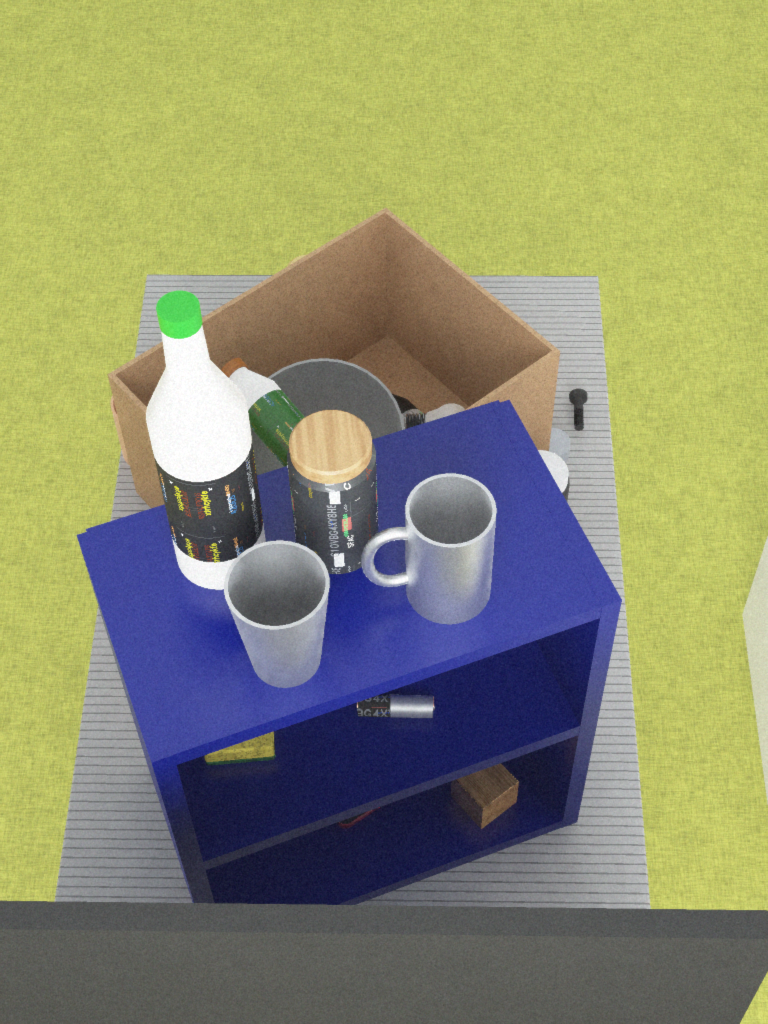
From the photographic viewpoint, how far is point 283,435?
169.4cm

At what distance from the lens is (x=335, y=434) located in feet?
3.982

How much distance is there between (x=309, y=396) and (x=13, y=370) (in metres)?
1.519

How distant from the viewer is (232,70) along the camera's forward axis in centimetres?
370.6

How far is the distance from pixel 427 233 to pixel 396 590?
218.9 cm

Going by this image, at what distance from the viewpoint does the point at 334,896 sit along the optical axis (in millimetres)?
1580

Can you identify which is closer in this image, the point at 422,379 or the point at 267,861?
the point at 267,861

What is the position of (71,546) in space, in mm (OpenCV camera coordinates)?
(-582, 64, 2918)

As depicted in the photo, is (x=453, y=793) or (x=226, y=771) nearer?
(x=226, y=771)

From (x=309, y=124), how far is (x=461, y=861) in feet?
7.727

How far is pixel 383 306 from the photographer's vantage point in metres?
1.989

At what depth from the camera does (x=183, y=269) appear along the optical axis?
3.329 m

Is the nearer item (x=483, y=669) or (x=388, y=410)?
(x=483, y=669)

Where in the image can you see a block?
(485,793)

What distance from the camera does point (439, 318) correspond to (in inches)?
74.83

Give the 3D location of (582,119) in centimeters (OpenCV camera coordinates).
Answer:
(45.5, -89.9, 358.6)

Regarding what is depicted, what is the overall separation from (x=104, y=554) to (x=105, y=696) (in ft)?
1.493

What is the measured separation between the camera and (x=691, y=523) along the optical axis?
2.926 m

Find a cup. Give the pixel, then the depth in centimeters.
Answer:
[279, 599], 124.4 centimeters
